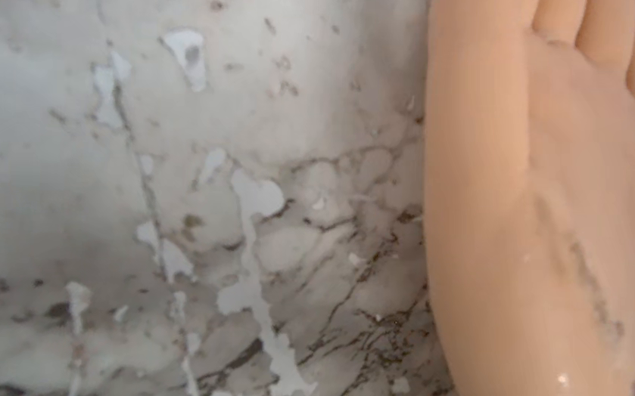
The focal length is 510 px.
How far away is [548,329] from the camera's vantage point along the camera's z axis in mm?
84

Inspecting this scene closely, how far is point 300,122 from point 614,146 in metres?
0.066

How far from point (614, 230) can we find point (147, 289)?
0.088m

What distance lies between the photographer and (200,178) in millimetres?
99

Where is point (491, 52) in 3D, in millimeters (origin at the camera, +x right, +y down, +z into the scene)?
(31, -23, 91)

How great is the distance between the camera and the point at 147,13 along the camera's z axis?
97 millimetres

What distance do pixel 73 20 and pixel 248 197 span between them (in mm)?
37

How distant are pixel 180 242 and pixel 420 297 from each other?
57 millimetres

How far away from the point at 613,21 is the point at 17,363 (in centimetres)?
13.8

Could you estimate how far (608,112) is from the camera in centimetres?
10.9

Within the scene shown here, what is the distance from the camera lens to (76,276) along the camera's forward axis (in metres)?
0.088

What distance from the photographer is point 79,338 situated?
87 mm

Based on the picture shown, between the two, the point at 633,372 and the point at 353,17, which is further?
the point at 353,17

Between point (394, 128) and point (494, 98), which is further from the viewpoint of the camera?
point (394, 128)

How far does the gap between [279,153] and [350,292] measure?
32 mm

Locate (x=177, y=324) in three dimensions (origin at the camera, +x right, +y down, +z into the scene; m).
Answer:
(-0.025, 0.022, 0.094)

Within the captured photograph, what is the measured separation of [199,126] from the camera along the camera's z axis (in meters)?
0.099

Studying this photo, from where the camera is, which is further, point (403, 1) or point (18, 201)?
point (403, 1)

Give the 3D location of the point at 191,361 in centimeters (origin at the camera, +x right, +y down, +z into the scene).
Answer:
(-2.3, 2.9, 9.5)

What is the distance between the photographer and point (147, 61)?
3.78 inches

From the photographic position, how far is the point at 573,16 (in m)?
0.115
